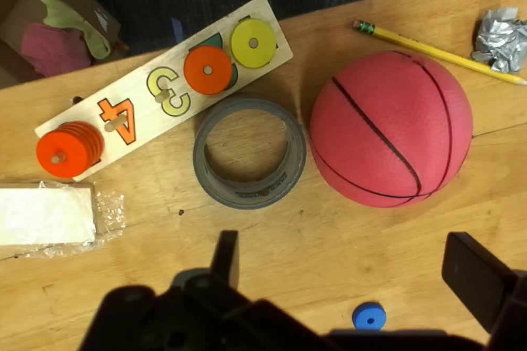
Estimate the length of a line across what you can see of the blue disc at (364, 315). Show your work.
Actual size ≈ 3.9 cm
Opposite edges: (352, 315), (386, 315)
Size in the image = 386 - 352 = 34 px
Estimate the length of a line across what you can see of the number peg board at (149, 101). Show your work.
Actual size ≈ 21.1 cm
Opposite edges: (40, 165), (279, 25)
Size in the image = √((279 - 40)² + (165 - 25)²) = 277 px
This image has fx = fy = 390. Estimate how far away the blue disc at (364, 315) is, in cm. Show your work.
Distance from the camera = focal length · actual size / size in the image = 390 · 3.9 / 34 = 44.7 cm
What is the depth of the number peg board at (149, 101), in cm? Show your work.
Distance from the camera = focal length · actual size / size in the image = 390 · 21.1 / 277 = 29.7 cm
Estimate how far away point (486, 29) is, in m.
0.329
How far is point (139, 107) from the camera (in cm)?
32.2
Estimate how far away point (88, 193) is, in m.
0.339
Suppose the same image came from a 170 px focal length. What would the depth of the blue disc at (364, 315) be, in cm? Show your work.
Distance from the camera = focal length · actual size / size in the image = 170 · 3.9 / 34 = 19.5 cm
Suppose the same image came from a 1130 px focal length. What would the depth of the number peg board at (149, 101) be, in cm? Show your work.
Distance from the camera = focal length · actual size / size in the image = 1130 · 21.1 / 277 = 86.1 cm
